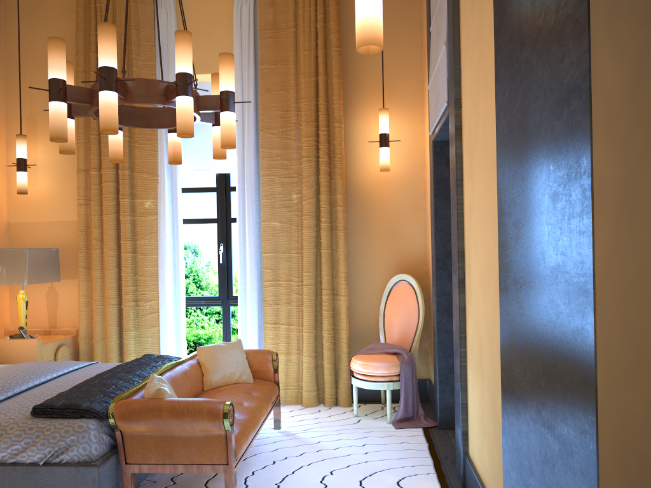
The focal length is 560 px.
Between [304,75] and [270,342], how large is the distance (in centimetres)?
235

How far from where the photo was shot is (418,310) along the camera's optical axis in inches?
186

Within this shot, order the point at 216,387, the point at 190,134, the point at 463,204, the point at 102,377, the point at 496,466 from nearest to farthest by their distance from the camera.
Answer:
the point at 496,466
the point at 190,134
the point at 463,204
the point at 102,377
the point at 216,387

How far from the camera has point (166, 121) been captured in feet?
11.6

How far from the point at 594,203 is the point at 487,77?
1.85 m

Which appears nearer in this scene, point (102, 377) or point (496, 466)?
point (496, 466)

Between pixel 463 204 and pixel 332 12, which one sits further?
pixel 332 12

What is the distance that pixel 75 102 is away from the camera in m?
2.99

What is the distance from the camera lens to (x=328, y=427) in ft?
14.0

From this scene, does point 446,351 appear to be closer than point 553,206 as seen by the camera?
No

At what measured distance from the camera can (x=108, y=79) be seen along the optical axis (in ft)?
9.00

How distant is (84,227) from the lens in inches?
199

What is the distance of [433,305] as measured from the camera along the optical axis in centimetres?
437

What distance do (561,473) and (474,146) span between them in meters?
2.09

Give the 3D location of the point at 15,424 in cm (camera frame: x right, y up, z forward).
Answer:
(-153, -83, 278)

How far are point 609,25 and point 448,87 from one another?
2.73 metres

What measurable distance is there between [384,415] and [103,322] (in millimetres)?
2598

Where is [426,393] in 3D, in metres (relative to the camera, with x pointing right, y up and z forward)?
(0.89, -1.22, 5.00)

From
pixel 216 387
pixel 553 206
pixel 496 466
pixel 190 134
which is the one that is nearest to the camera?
pixel 553 206

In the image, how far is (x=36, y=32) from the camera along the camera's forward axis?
528 centimetres

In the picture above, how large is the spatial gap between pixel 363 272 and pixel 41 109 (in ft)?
11.1

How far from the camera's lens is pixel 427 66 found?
14.5 ft

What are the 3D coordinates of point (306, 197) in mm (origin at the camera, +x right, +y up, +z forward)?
(-162, 500, 4867)
